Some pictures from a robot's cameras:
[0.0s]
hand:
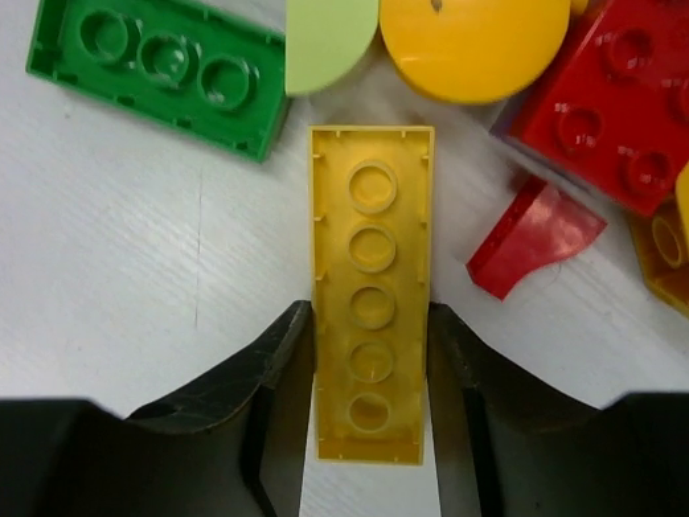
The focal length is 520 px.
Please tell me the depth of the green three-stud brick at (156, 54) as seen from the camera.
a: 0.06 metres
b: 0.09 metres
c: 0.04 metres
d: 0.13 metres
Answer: d
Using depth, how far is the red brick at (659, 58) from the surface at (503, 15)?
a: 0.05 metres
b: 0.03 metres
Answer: b
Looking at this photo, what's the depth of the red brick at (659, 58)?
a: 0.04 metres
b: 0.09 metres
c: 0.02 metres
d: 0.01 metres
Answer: b
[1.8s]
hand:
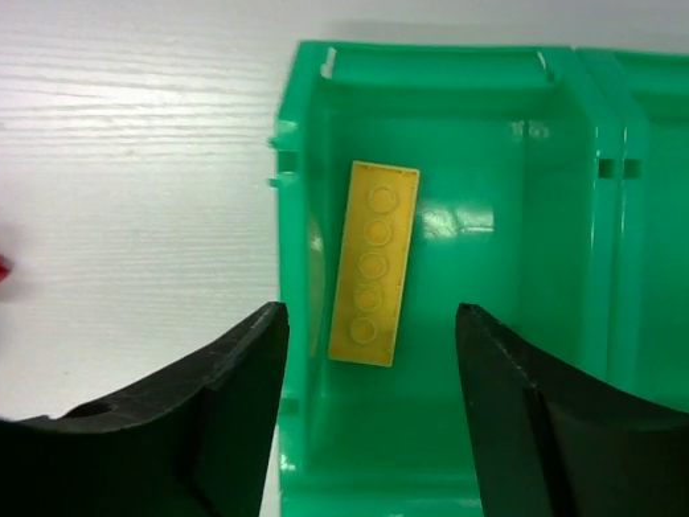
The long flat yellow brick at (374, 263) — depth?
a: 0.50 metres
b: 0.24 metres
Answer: b
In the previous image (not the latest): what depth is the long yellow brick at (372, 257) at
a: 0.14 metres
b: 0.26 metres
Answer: a
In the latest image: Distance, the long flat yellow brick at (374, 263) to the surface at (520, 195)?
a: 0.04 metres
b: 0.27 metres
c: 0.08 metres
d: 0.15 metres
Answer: c
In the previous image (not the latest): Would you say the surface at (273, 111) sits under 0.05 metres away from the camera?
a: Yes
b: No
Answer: b
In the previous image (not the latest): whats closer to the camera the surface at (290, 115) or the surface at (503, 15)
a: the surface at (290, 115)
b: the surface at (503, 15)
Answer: b
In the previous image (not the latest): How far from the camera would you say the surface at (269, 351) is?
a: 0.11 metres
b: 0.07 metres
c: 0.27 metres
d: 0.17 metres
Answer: a
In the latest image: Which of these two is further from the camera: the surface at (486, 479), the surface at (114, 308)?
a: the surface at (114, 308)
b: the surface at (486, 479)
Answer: a
